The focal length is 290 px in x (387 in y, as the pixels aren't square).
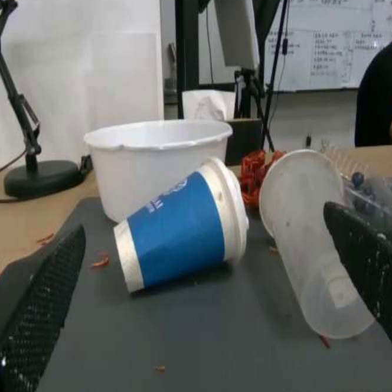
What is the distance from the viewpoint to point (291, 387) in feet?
0.630

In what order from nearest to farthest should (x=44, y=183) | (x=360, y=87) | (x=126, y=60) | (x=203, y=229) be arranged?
(x=203, y=229) → (x=44, y=183) → (x=126, y=60) → (x=360, y=87)

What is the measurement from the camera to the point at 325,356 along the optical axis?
0.214 m

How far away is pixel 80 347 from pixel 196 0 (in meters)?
0.773

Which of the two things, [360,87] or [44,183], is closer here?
[44,183]

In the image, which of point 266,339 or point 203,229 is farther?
point 203,229

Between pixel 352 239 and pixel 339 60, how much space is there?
9.347 feet

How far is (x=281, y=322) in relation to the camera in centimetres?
24.3

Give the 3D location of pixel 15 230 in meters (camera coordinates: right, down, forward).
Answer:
(-0.265, 0.038, 0.405)

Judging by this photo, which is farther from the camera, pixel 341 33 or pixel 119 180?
pixel 341 33

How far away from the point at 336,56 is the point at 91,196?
2.601 meters

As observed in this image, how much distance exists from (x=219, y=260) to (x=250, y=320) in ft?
0.186

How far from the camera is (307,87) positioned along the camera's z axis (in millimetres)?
2573

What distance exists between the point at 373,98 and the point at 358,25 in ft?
3.266

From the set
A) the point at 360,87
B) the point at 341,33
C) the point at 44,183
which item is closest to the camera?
the point at 44,183

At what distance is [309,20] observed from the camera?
7.940 ft

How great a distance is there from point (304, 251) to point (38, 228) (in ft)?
1.200

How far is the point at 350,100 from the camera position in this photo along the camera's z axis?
287.1cm

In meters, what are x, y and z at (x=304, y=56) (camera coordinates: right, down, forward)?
(0.907, -0.887, 2.490)

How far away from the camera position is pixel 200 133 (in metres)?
0.523

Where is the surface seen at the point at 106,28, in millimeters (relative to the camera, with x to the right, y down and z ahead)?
(-215, -298, 671)

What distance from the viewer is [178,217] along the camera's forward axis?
26.7 centimetres

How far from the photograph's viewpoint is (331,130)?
293.4 cm
